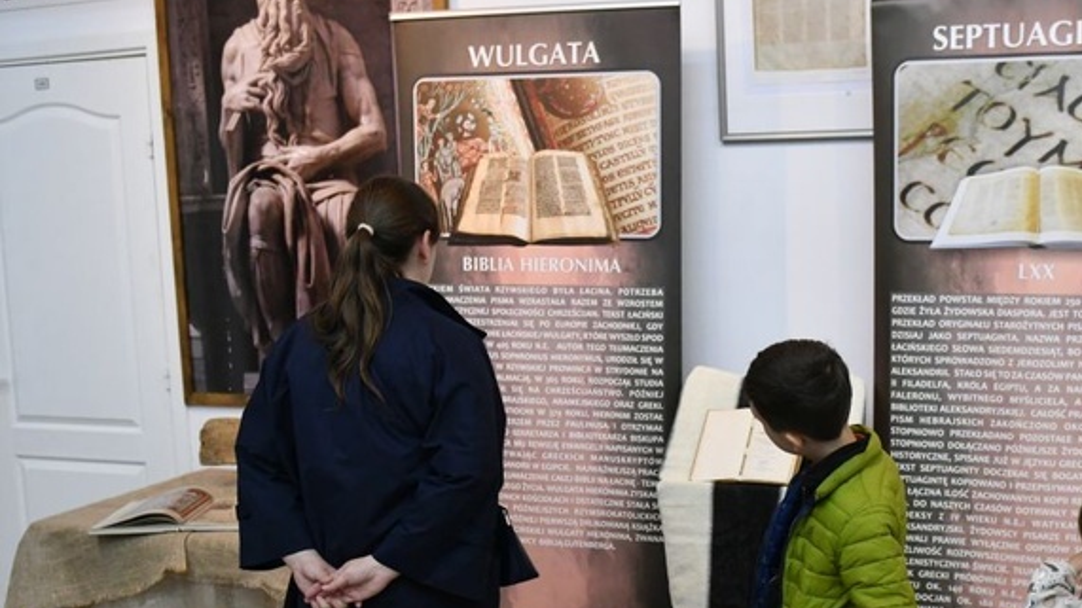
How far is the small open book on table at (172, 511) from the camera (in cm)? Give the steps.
Edges: (90, 529), (236, 523)
Real size: about 36.5 cm
Size in pixels = sqrt((236 - 90)^2 + (529 - 523)^2) = 146 px
Focal length: about 1280 px
Distance from the camera = focal length * real size / size in pixels = 1280 * 36.5 / 146 = 320.0 cm
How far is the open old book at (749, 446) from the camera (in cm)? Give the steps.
Edges: (692, 464), (796, 464)
Real size: about 25.6 cm
Size in pixels = 796 - 692 = 104 px
Distance from the camera = focal length * real size / size in pixels = 1280 * 25.6 / 104 = 315.1 cm
